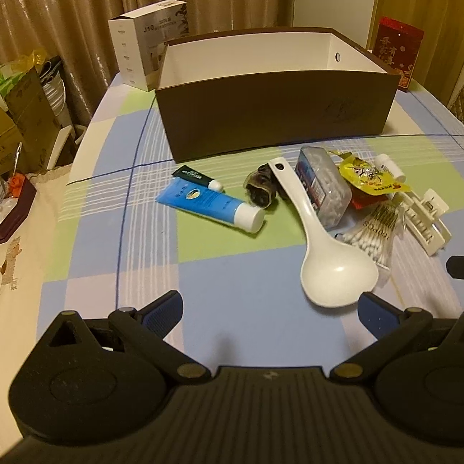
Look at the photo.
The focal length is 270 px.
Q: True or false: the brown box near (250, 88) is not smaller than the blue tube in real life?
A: true
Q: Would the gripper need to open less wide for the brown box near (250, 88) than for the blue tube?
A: no
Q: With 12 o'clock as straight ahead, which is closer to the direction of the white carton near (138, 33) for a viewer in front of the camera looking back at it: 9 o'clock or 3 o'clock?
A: 3 o'clock
